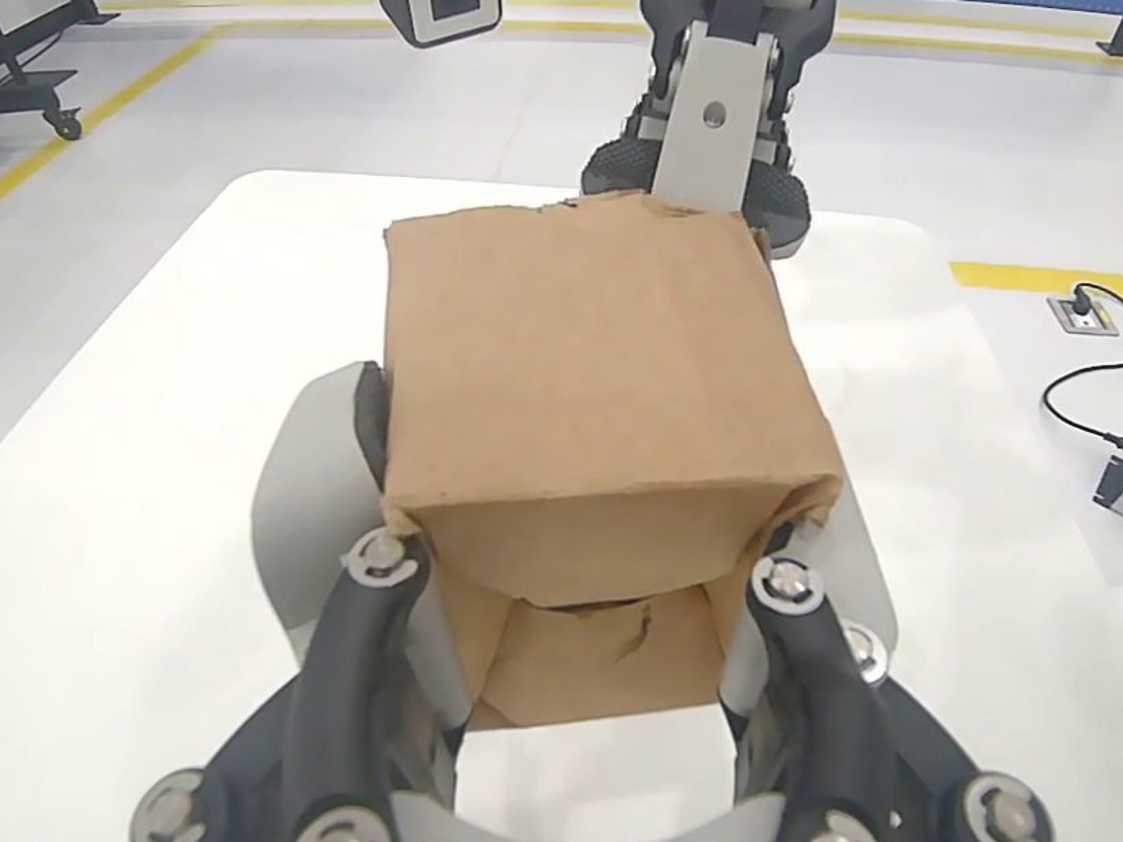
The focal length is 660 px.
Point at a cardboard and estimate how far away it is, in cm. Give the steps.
Location: (607, 416)
Edge pixels: (385, 481), (829, 427)
Span in pixels = √((829 − 385)² + (481 − 427)²) = 447 px
Actual span ≈ 6.7 cm
Depth = focal length × actual span / span in pixels = 660 × 6.7 / 447 = 9.9 cm
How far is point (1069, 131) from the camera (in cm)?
209.0
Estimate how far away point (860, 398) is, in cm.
40.2
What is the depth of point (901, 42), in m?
2.618
